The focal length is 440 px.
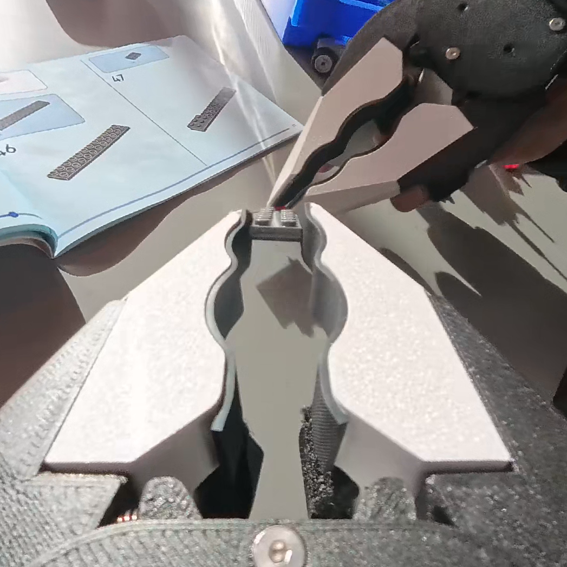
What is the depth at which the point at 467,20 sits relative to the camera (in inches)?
7.65

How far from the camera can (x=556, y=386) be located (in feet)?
0.801

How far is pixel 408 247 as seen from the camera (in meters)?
0.272

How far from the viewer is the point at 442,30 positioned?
0.197 metres

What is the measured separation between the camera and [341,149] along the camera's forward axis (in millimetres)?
223

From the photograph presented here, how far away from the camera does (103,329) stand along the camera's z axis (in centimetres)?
8.7

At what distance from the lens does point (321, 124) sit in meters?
0.215

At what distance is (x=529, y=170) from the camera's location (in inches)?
15.31

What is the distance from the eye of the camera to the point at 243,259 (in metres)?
0.128
